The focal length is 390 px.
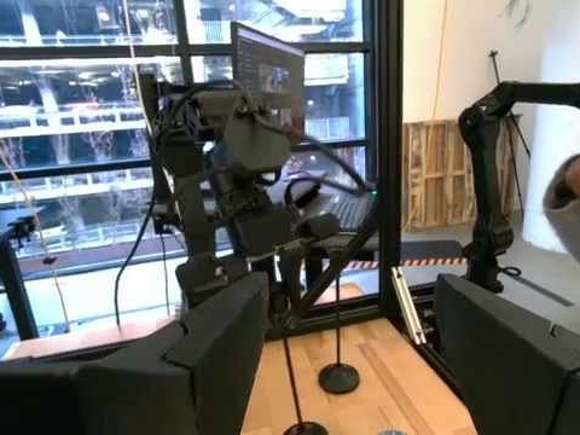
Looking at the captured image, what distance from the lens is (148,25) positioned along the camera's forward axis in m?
3.112

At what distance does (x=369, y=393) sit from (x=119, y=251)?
3.248 meters

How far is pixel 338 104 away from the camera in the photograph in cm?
355.2

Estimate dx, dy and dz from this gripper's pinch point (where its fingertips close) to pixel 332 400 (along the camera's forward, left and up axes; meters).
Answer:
(0.494, -0.051, -0.266)

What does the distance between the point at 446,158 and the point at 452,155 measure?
0.224 ft

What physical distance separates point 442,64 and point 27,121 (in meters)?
3.402

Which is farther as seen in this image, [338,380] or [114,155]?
[114,155]

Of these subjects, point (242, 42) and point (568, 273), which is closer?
point (242, 42)

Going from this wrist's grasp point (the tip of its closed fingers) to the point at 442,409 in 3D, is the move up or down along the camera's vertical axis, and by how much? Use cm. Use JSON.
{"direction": "down", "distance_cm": 26.7}

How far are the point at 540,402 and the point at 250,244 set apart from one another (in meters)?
0.356

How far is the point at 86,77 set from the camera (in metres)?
3.112

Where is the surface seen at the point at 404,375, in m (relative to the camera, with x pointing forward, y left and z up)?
(0.647, -0.194, -0.267)

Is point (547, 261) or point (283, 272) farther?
point (547, 261)

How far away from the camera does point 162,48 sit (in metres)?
3.181

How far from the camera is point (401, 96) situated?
701 millimetres

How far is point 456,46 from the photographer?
3.314m

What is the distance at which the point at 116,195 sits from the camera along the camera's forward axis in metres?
3.377

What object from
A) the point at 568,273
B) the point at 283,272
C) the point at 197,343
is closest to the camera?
the point at 197,343

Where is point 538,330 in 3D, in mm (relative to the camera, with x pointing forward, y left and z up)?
(68, -46, -21)

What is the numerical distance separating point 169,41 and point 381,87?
2.966 meters

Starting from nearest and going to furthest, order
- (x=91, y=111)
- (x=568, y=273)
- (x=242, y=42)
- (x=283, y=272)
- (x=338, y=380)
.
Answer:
1. (x=283, y=272)
2. (x=338, y=380)
3. (x=242, y=42)
4. (x=568, y=273)
5. (x=91, y=111)

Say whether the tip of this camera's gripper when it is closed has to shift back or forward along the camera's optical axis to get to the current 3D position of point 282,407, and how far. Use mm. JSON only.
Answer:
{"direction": "forward", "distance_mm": 490}

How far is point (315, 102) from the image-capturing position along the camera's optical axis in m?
3.513

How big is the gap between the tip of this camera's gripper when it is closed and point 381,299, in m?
0.756

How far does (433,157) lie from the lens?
351.6cm

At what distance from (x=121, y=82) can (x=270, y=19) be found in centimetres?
131.0

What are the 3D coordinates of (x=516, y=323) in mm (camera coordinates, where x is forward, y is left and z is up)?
(71, -43, -20)
